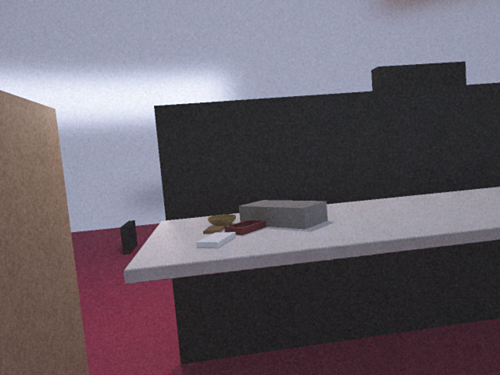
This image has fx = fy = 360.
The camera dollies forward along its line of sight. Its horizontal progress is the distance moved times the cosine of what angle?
5 deg
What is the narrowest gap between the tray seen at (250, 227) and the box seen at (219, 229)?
0.020 meters
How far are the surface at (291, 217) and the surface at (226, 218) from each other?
0.257 meters
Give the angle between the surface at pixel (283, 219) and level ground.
90 deg
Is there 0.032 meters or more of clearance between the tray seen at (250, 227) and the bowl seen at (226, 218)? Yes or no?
yes
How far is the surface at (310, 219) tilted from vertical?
0 deg
